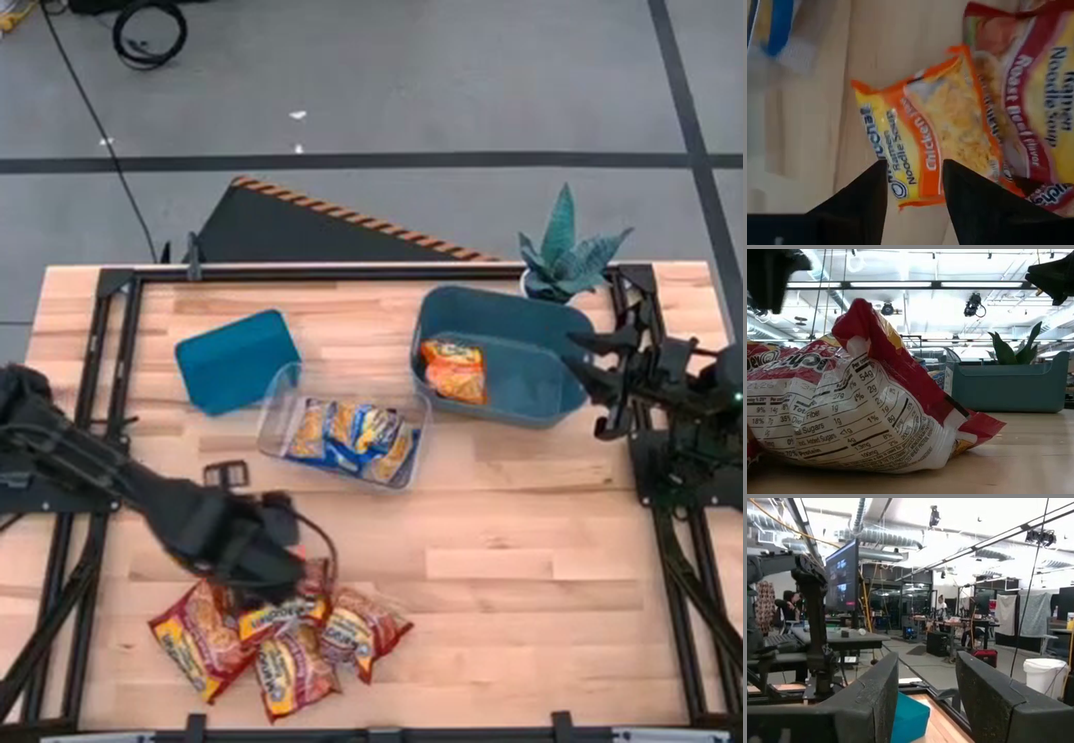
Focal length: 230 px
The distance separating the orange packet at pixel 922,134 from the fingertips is 67 mm.
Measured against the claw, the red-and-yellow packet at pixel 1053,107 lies right.
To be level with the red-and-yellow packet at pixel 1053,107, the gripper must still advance 49 mm.
